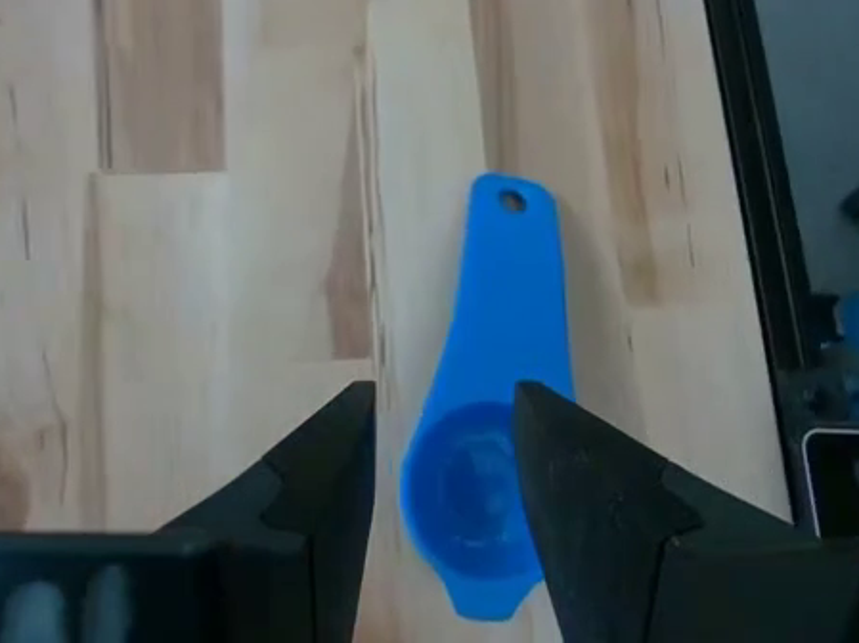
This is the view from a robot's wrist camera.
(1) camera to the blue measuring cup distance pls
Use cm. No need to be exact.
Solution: 18 cm
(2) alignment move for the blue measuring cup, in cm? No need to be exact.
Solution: right by 1 cm and down by 6 cm
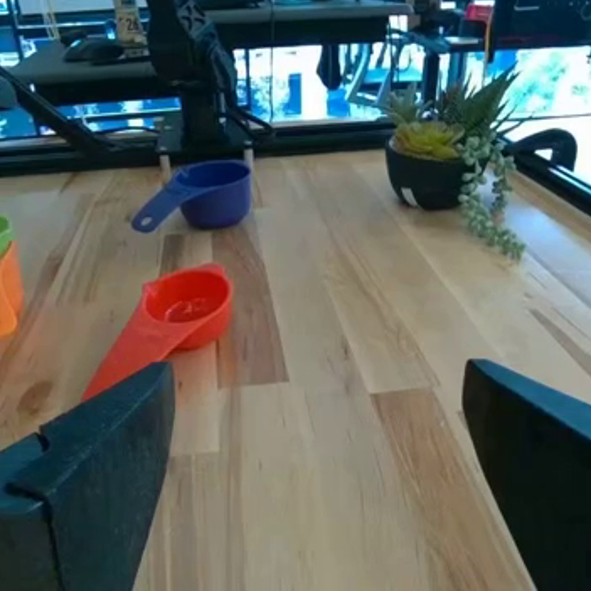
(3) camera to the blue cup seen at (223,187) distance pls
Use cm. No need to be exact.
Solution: 50 cm
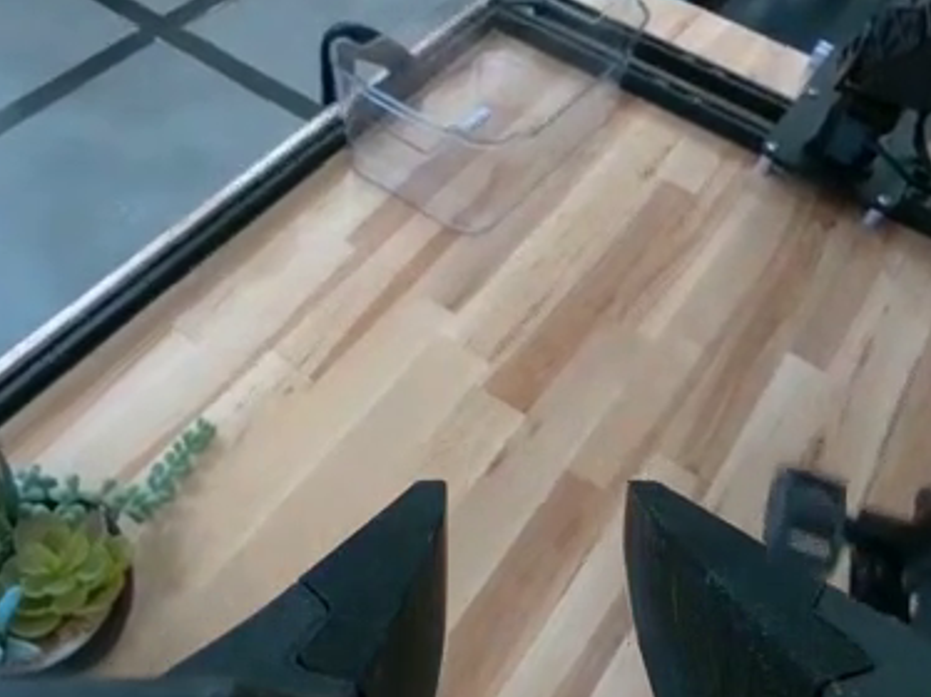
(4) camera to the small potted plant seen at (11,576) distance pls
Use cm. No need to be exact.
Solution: 40 cm
